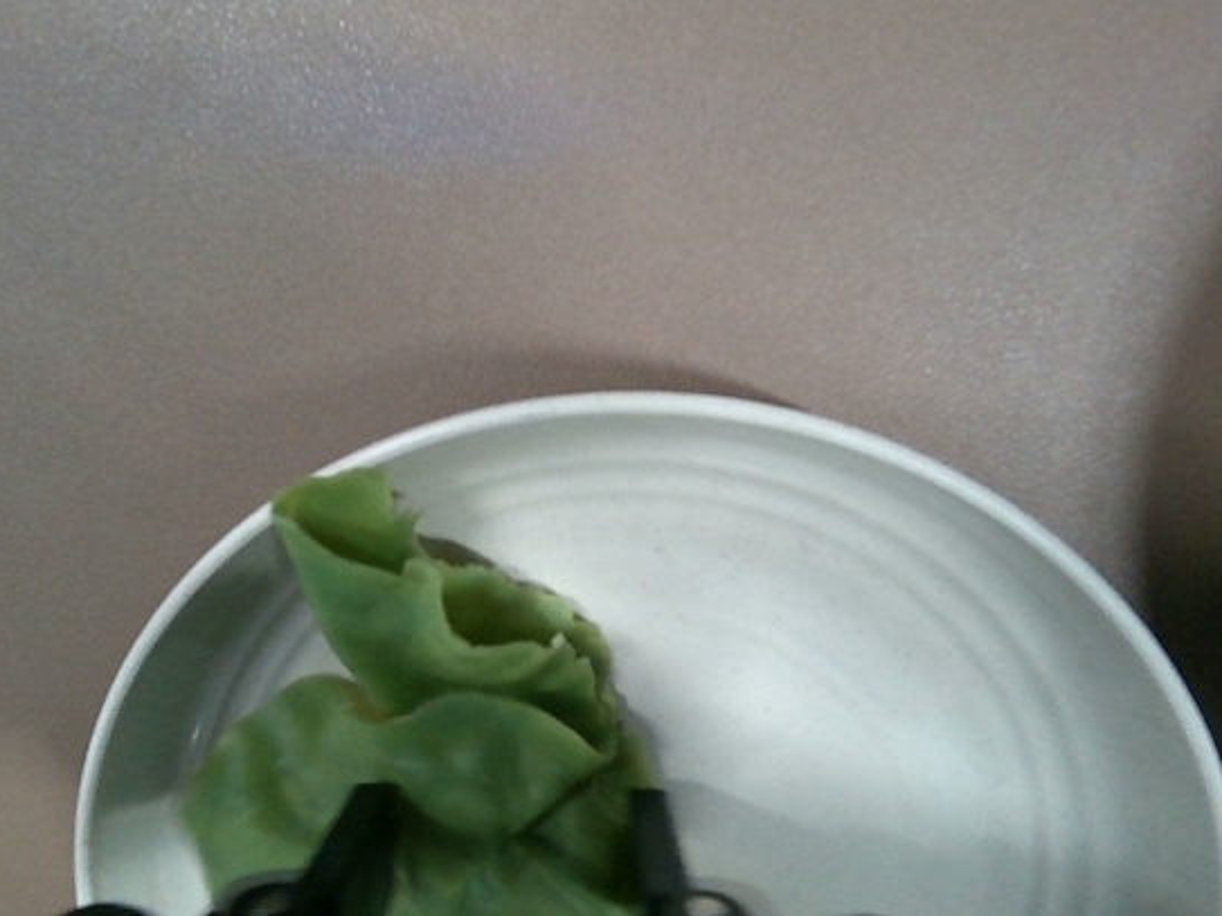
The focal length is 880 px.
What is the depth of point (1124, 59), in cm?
12.6
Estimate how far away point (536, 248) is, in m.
0.141
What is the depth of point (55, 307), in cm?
15.0
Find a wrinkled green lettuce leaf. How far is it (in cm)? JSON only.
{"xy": [478, 701], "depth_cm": 13.1}
